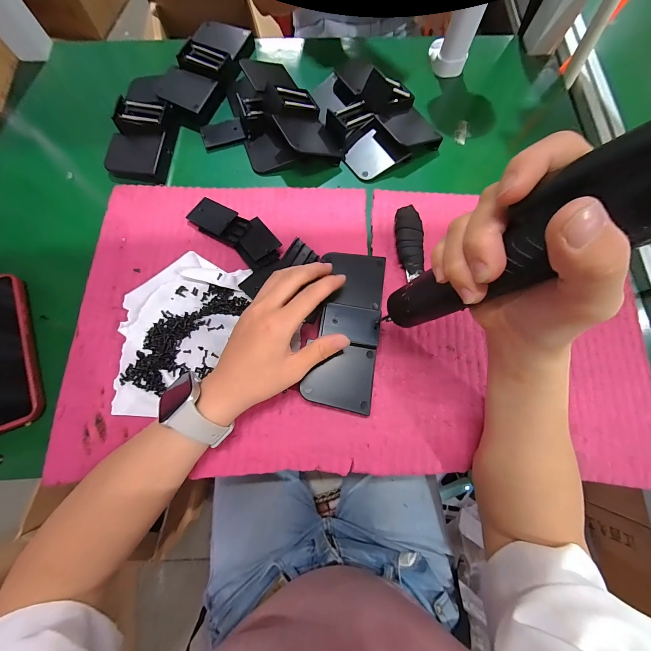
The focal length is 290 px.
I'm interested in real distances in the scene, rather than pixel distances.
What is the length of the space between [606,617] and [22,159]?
748mm

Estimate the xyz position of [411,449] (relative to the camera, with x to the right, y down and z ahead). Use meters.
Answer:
(0.085, 0.121, 0.286)

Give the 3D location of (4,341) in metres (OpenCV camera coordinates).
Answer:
(-0.390, 0.020, 0.355)

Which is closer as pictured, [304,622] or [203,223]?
[304,622]

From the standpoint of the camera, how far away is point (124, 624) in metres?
0.85

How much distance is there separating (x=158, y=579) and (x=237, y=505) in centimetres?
77.3

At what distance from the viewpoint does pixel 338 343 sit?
26.3 centimetres

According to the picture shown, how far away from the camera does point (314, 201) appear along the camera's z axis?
1.181 ft

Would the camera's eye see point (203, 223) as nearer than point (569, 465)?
No

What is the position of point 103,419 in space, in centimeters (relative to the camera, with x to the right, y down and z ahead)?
(-21.9, 9.2, 28.7)

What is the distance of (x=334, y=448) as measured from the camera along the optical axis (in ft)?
0.94

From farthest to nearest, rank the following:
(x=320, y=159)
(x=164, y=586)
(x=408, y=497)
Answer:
(x=164, y=586) → (x=408, y=497) → (x=320, y=159)

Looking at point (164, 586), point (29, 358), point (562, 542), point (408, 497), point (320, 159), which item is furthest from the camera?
point (164, 586)

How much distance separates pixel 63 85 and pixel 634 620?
852 millimetres

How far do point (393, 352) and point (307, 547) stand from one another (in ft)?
1.00

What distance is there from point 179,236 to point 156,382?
168mm

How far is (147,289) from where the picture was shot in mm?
320

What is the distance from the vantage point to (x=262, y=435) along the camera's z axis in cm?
28.6

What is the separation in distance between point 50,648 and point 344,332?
0.997 ft

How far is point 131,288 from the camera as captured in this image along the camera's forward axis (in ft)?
1.07

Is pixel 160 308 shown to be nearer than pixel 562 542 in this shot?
No

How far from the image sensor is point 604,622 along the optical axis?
0.19 meters

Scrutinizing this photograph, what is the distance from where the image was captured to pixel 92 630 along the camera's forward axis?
224 millimetres
